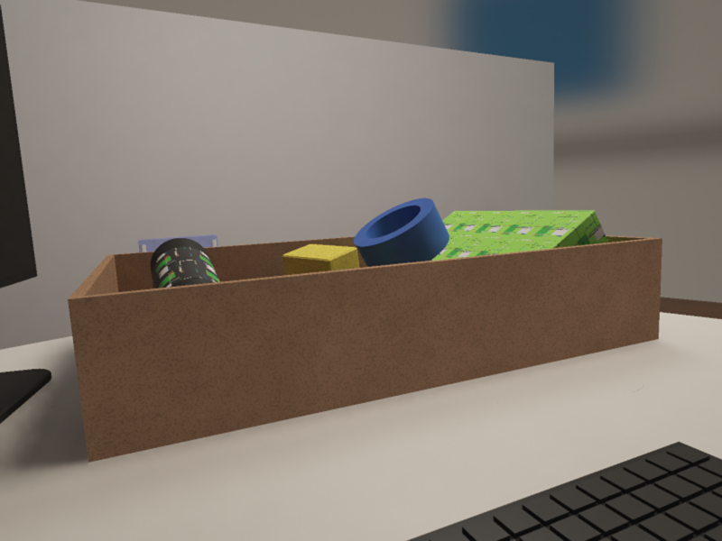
<question>With point (314, 452) as zero, what's the depth of point (576, 271)?</question>
<answer>16.9 cm</answer>
<question>From the camera's point of view, is point (541, 226) or point (92, 340) farther away?</question>
<answer>Point (541, 226)</answer>
<question>distance camera the sponge at (319, 259)</question>
<answer>66.0 cm</answer>
<question>How far into the scene is point (528, 214), counting from the camera?</question>
<answer>68.0 cm</answer>
<question>Tell me the distance from the viewpoint to point (226, 527).</question>
<answer>27.9 cm</answer>
